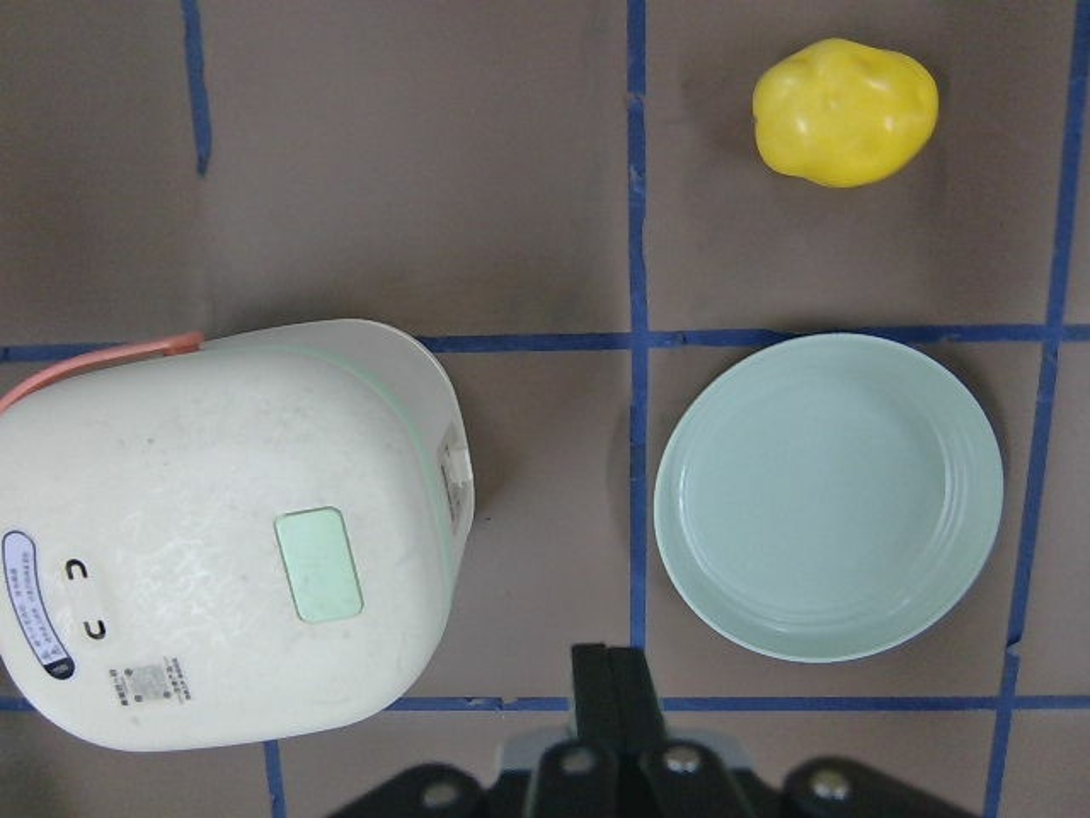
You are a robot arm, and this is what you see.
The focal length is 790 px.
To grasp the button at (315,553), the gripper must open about 1.0 inches.
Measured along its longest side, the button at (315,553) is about 1.7 inches.
